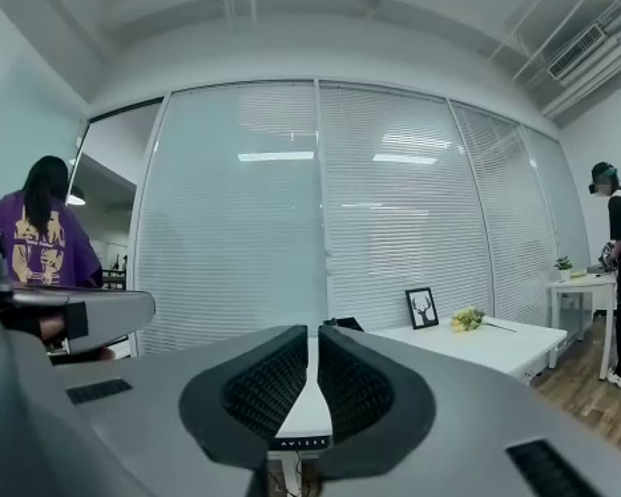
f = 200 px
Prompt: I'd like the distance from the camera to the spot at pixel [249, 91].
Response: 1180 millimeters

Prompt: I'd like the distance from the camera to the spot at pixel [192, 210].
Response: 1060 millimeters

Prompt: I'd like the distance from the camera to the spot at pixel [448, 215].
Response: 1123 millimeters

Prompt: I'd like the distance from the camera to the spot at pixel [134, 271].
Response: 989 millimeters

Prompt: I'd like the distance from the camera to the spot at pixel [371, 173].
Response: 1133 millimeters

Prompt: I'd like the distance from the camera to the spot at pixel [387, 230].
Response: 1096 millimeters

